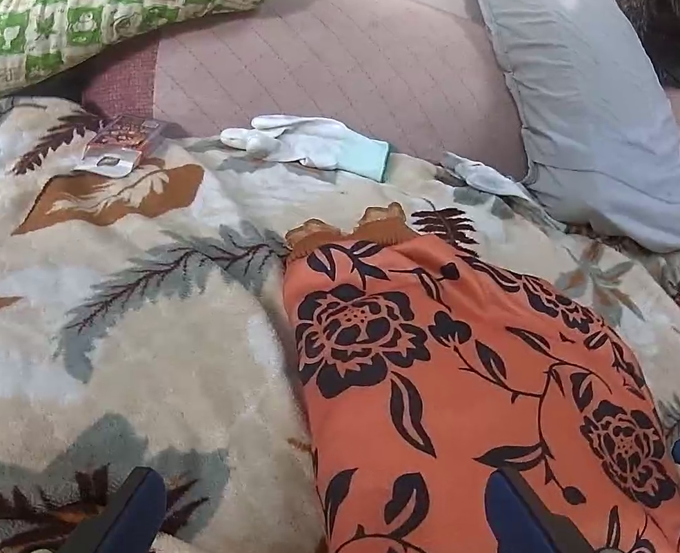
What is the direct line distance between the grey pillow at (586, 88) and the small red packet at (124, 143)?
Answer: I get 489 millimetres.
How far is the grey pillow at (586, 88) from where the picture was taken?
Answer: I'd say 392 millimetres.
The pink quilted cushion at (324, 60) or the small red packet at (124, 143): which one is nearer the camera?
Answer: Pretty sure it's the small red packet.
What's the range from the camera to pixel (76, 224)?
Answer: Depth: 266 millimetres.
